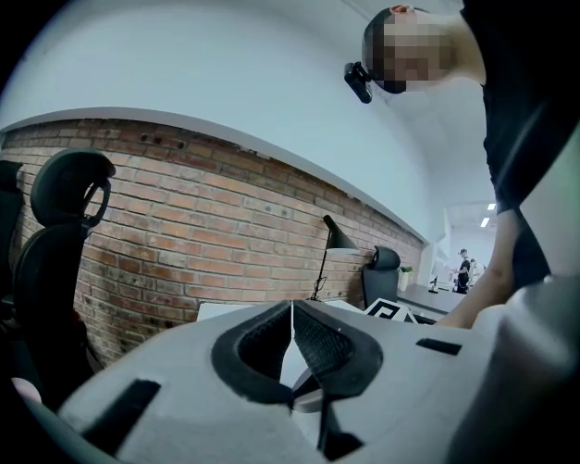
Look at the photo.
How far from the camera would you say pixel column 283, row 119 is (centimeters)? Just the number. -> 51.8
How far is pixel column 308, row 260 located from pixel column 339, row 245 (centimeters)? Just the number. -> 23.6
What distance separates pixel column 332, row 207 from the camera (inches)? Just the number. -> 32.5
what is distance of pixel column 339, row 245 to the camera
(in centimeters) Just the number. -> 55.9
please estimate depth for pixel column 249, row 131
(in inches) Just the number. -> 18.0
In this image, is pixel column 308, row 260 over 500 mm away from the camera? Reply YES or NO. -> YES
